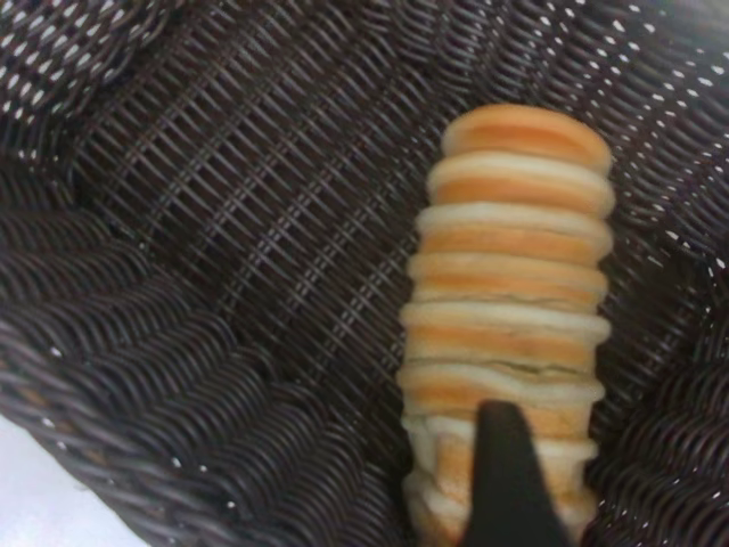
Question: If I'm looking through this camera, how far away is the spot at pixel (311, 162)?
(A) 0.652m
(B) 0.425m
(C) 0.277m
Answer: (C)

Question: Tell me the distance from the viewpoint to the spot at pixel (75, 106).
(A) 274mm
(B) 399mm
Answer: (A)

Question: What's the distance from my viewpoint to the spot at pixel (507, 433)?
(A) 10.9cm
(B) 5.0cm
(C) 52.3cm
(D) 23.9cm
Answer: (A)

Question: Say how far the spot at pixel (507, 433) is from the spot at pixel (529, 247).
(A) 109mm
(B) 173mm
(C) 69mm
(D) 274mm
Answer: (A)

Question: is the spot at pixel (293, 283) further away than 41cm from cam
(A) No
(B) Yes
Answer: (A)

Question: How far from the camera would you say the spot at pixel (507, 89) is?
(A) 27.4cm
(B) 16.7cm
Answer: (A)

